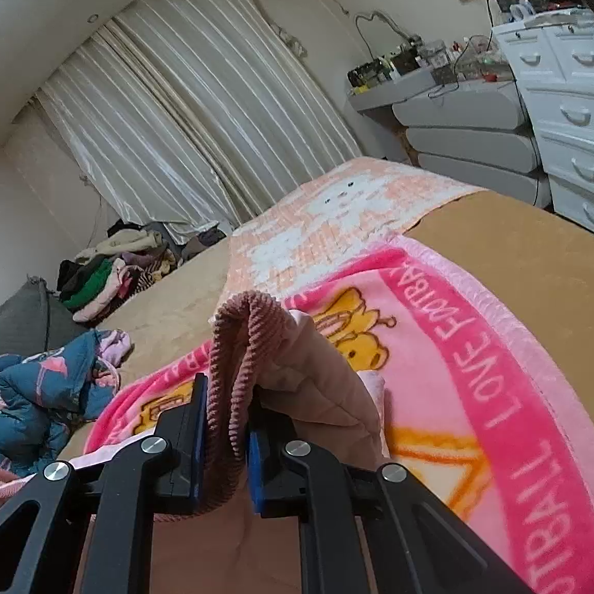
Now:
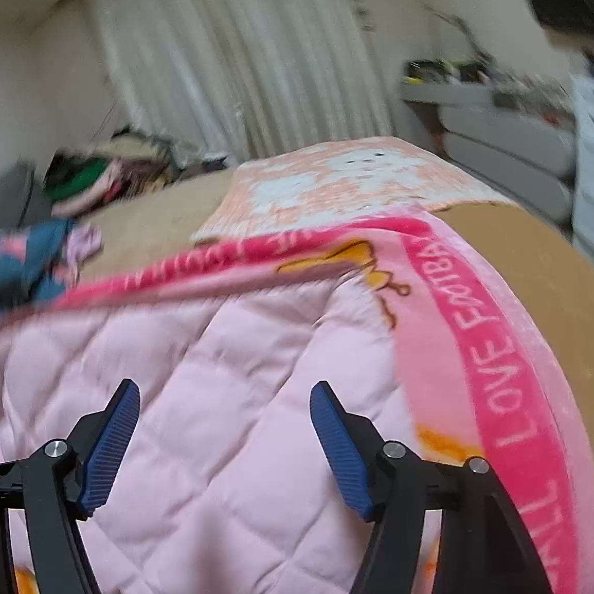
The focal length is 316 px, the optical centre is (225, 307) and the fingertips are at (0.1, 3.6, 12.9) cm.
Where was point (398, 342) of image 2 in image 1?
[393, 370]
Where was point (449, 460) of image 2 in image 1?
[446, 451]
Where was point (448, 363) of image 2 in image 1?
[435, 374]
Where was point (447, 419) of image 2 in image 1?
[441, 419]
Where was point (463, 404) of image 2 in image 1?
[452, 403]
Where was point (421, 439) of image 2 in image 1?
[423, 441]
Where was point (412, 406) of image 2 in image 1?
[410, 418]
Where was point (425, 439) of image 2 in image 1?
[426, 440]
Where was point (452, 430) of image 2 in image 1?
[446, 426]
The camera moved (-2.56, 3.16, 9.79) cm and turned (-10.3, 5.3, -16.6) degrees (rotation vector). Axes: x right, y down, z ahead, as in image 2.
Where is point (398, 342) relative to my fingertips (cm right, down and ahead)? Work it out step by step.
Same point in image 1: (393, 370)
Lens distortion: large, but it has little effect on this depth
With the camera's turn undone = (393, 370) rotated by (10.3, -5.3, 16.6) degrees = (338, 350)
Disparity in x = 338 - 398 = -60 px
Pixels from centre = 338 - 225 = 113 px
Depth = (focal length * move right - pixels from centre * move ahead) / disparity = (316 * (-2.56) - 113 * 9.79) / (-60) = (-808.96 - 1106.27) / (-60) = -1915.23 / (-60) = 31.9 cm
Right of the camera ~ 19.6 cm
Down from the camera ~ 4.1 cm
From the fingertips = (right, down, depth) - fingertips = (19.6, 4.1, 31.9) - (0.1, 3.6, 12.9) = (19.5, 0.5, 19.0) cm
Between the fingers? no
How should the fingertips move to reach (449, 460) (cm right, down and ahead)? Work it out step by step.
Same point in image 1: (446, 451)
Lens distortion: too large to triangulate
Estimated depth ~ 18.9 cm
Right of the camera ~ 18.5 cm
Down from the camera ~ 12.7 cm
From the fingertips = (right, down, depth) - fingertips = (18.5, 12.7, 18.9) - (0.1, 3.6, 12.9) = (18.4, 9.1, 6.0) cm
Between the fingers? no
